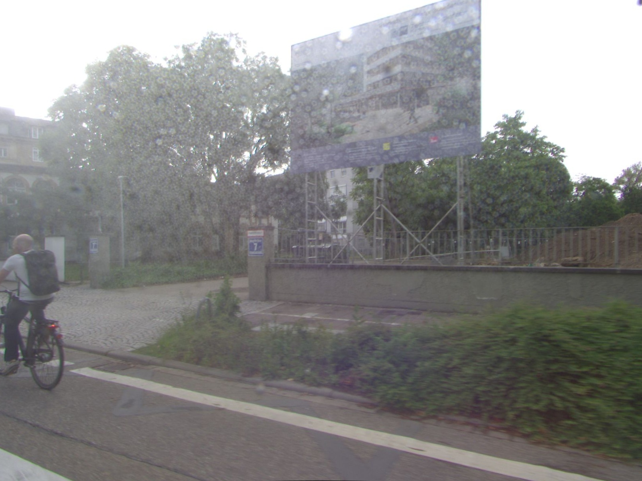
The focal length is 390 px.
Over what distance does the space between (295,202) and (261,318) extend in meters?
16.7

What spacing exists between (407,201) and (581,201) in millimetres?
53558

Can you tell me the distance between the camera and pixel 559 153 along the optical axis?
29.4 m

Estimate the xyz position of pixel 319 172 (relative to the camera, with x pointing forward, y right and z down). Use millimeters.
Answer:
(11145, -39, -1840)

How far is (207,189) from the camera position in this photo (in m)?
20.3

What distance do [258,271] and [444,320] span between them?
17.0 ft

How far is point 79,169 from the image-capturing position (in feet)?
87.5

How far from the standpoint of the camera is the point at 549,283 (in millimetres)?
7577

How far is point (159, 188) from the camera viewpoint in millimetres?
22693

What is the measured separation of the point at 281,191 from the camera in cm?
2637

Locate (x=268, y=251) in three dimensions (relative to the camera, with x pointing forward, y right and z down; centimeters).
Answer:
(1084, -145, 29)

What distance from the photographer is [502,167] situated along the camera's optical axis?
30755 millimetres

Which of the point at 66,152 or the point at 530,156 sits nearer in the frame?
the point at 66,152

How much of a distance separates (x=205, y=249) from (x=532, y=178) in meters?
30.2

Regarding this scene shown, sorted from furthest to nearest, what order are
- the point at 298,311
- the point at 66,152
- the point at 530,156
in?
the point at 530,156
the point at 66,152
the point at 298,311

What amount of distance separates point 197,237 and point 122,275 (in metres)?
30.1

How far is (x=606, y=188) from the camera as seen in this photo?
229ft

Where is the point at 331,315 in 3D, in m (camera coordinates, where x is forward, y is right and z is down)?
(8.56, 0.23, 1.57)

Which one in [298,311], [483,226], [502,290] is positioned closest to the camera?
[502,290]

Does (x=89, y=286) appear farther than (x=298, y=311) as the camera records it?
Yes

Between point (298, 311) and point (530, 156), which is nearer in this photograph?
point (298, 311)

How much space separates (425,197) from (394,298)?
30.3 m

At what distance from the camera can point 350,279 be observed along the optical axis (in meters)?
9.58
